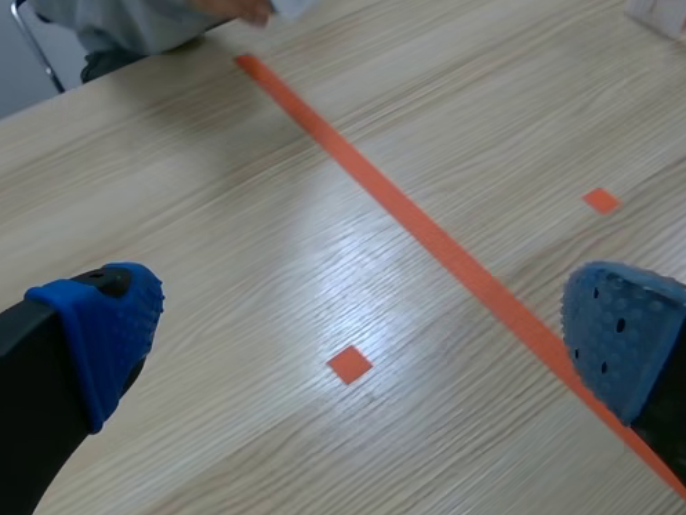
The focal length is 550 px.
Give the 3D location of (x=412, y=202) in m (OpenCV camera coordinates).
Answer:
(0.050, -0.040, 0.402)

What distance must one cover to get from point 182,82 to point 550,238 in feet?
1.17

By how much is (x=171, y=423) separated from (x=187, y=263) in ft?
0.38

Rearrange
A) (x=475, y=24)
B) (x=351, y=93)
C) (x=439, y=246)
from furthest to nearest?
1. (x=475, y=24)
2. (x=351, y=93)
3. (x=439, y=246)

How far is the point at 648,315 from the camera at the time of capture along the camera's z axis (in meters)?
0.09

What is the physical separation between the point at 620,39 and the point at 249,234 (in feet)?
1.27

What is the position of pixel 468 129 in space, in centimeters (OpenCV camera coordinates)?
(10.2, -10.4, 44.7)

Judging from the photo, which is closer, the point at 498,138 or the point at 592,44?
the point at 498,138

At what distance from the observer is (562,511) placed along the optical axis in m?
0.27

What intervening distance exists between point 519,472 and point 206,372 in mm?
187

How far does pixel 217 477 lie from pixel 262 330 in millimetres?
92

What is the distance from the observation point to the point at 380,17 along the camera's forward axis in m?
0.56

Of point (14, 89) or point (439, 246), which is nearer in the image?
point (439, 246)

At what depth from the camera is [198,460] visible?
0.973 feet

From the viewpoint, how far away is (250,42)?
0.55 m

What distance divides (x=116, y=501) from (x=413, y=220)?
258mm

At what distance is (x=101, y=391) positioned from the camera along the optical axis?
0.09 meters

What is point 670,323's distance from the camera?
0.09 metres

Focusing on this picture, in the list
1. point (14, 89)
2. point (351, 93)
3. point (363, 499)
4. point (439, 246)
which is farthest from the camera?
point (14, 89)

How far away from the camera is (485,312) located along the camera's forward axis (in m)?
0.34

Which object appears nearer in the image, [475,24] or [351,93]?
[351,93]

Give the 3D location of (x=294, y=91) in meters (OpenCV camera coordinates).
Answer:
(-0.044, -0.150, 0.490)

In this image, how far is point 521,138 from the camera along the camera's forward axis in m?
0.44
